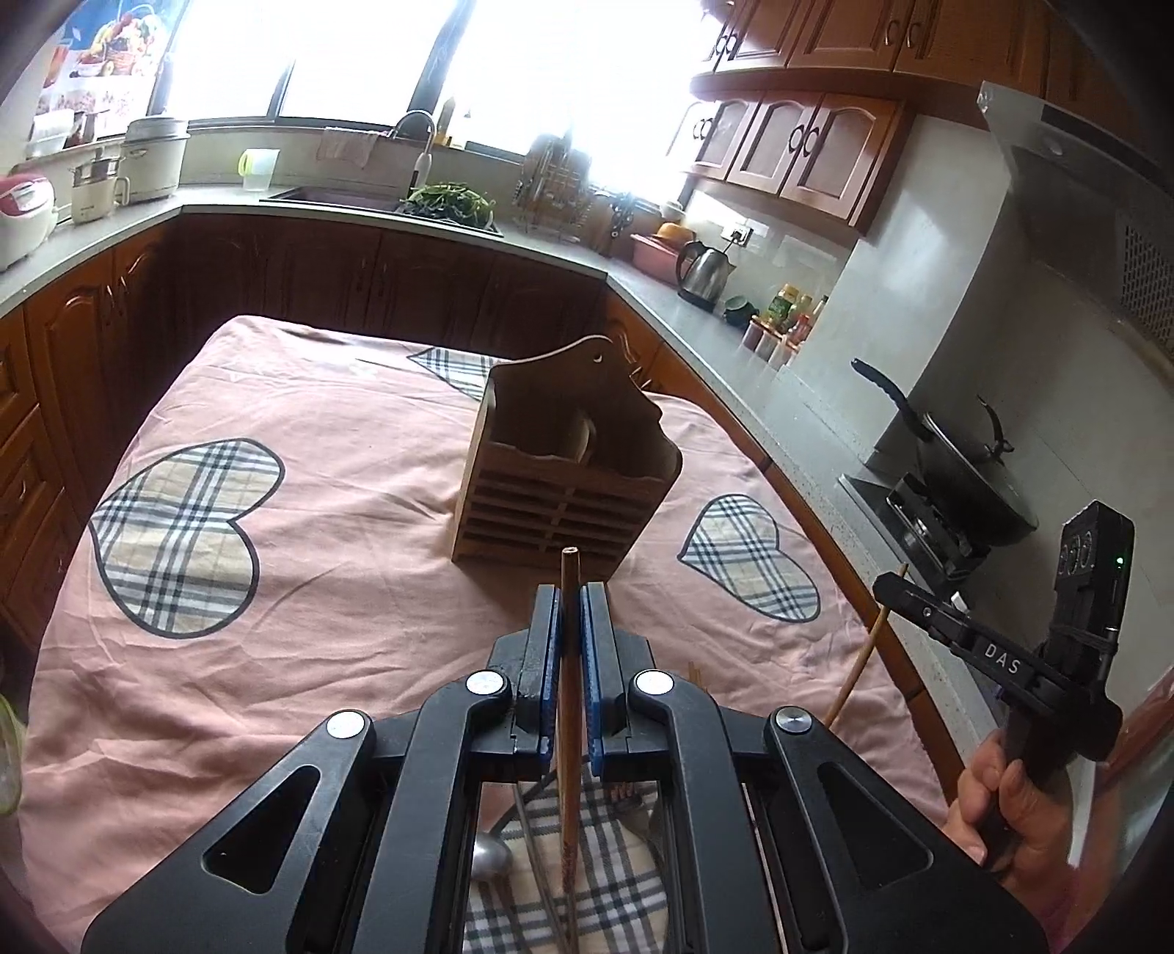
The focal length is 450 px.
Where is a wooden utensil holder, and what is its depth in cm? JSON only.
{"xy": [572, 461], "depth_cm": 31.1}
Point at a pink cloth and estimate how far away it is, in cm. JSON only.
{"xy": [401, 617], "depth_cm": 29.5}
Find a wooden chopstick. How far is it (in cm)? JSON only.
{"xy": [882, 617], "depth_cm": 20.6}
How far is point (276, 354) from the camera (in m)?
0.476
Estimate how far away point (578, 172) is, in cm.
144.7
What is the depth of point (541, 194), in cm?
145.4
